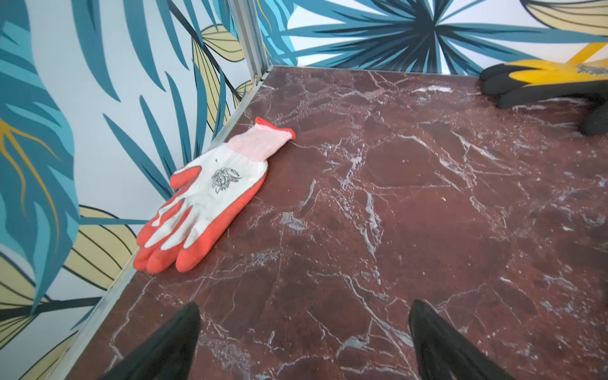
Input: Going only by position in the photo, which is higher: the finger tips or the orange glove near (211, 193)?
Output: the orange glove near (211, 193)
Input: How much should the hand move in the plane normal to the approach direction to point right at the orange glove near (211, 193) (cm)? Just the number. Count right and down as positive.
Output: [-10.7, 2.8]
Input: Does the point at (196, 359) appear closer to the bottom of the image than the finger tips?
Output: yes
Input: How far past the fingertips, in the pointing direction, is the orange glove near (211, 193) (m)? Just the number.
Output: 0.156
